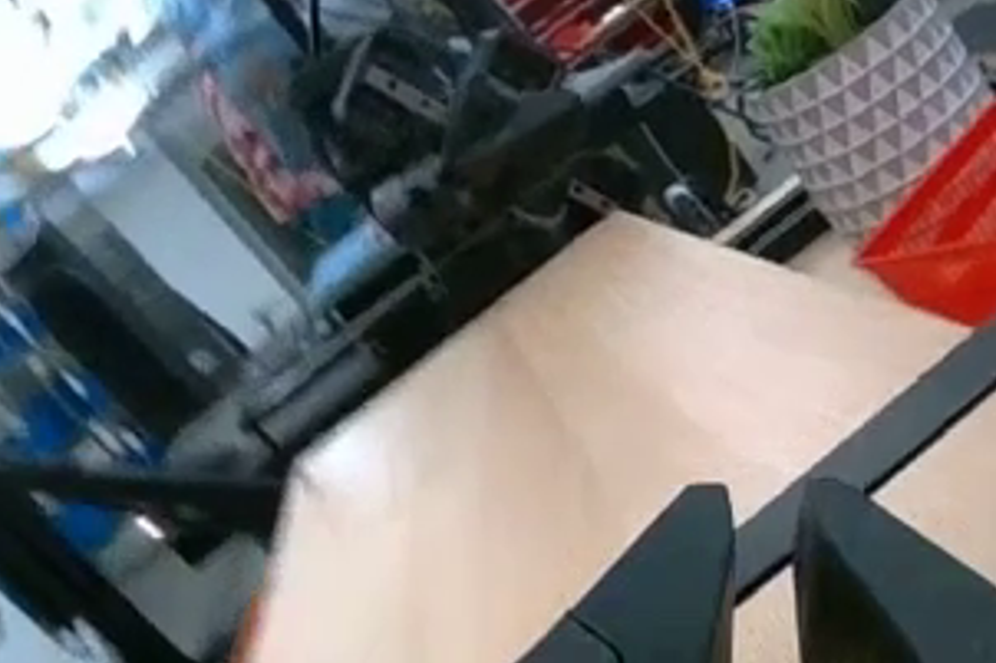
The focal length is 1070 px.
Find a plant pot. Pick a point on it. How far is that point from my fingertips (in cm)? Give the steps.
Where the fingertips would meet: pixel (758, 524), depth: about 10.9 cm
Plant pot: pixel (862, 120), depth: about 64.9 cm
Forward = object depth - fingertip depth = 64.9 - 10.9 = 54.0 cm
Right of the fingertips: about 11.6 cm
Down from the fingertips: about -15.4 cm
Total distance = sqrt(forward^2 + right^2 + down^2) = sqrt(54.0^2 + 11.6^2 + (-15.4)^2) = 57.3 cm
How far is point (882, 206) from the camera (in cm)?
67.1
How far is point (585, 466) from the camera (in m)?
0.290
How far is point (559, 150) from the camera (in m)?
0.574
